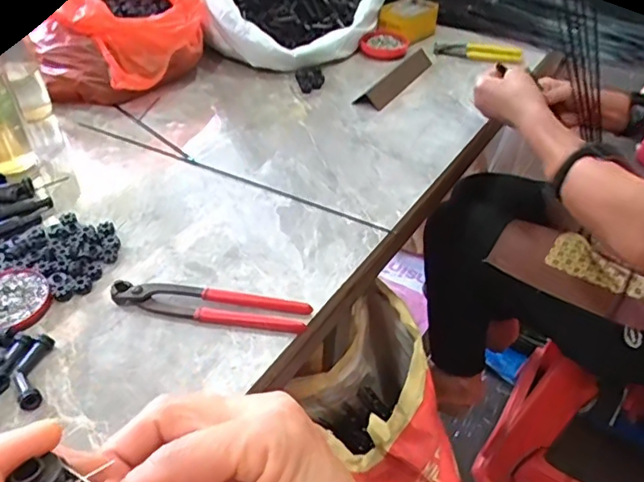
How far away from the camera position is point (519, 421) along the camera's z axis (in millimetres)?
1119

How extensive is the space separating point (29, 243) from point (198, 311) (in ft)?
0.734

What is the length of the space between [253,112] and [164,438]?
708mm

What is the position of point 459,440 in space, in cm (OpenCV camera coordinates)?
(31.7, 46.0, 126.4)

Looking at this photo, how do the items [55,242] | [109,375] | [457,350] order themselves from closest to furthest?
1. [109,375]
2. [55,242]
3. [457,350]

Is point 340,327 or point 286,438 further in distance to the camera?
point 340,327

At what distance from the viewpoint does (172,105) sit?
0.885 meters

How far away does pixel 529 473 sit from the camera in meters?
1.086

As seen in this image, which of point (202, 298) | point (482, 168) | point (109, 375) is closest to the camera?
point (109, 375)

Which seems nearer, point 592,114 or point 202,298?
point 202,298

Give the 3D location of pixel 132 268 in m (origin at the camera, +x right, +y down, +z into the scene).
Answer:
(-0.206, 0.030, 0.598)

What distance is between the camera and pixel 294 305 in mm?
555

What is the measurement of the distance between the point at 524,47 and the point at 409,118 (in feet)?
1.124

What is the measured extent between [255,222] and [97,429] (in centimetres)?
29.3

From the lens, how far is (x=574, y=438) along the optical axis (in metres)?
1.089

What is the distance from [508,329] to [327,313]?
2.684 feet

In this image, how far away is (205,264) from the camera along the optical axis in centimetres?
61.1

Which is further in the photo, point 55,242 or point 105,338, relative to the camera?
point 55,242

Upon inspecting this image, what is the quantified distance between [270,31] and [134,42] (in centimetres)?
22.5

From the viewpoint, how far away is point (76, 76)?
0.834 meters

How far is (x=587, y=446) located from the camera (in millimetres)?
1095

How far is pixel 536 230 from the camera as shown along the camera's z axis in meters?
0.890

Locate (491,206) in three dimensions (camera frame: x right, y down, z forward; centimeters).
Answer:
(30.2, -6.1, 97.6)
